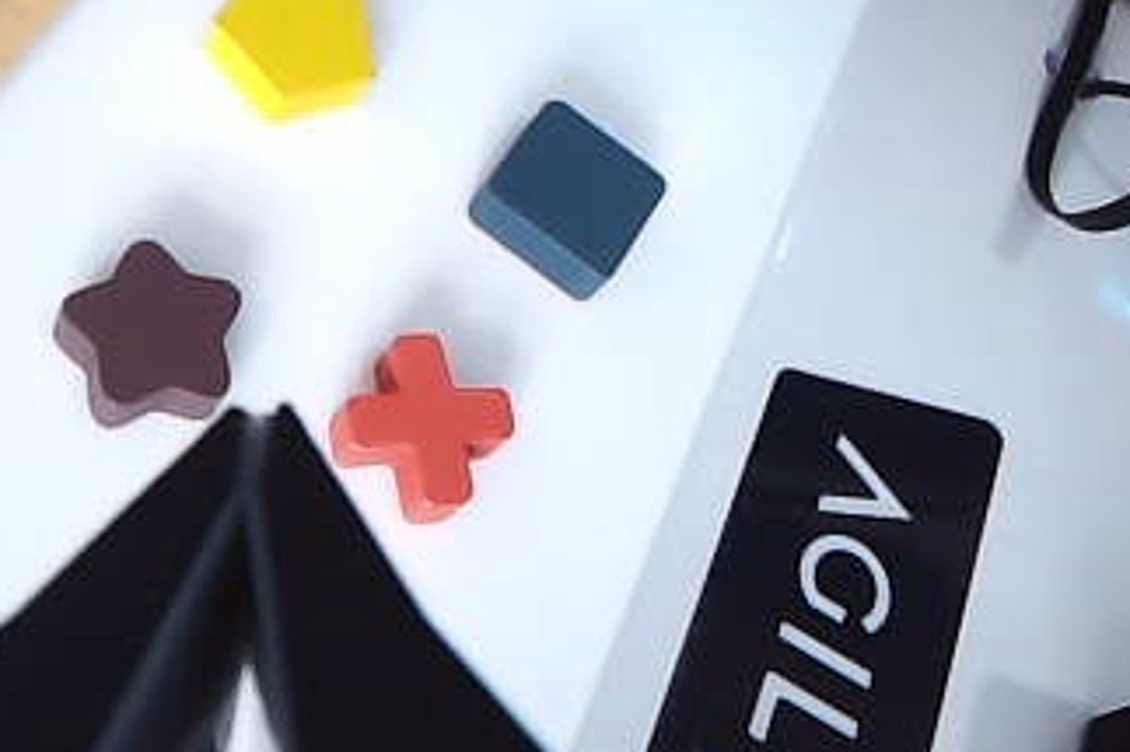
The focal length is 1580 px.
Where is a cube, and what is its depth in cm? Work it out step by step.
Pixel: (568, 197)
Opposite edges: (509, 154), (629, 244)
Size in the image = √((629 - 509)² + (244 - 154)²) = 150 px
Physical size ≈ 3.2 cm
Distance from the camera = focal length × physical size / size in the image = 1580 × 3.2 / 150 = 33.7 cm
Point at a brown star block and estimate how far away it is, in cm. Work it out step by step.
Pixel: (148, 327)
Opposite edges: (88, 397), (225, 283)
Size in the image = √((225 - 88)² + (397 - 283)²) = 178 px
Physical size ≈ 3.6 cm
Distance from the camera = focal length × physical size / size in the image = 1580 × 3.6 / 178 = 32.0 cm
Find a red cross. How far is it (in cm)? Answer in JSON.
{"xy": [428, 424], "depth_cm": 31.1}
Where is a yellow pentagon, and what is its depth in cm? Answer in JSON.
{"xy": [288, 40], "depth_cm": 34.1}
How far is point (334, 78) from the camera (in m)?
0.341
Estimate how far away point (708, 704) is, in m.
0.356
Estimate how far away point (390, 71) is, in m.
0.359
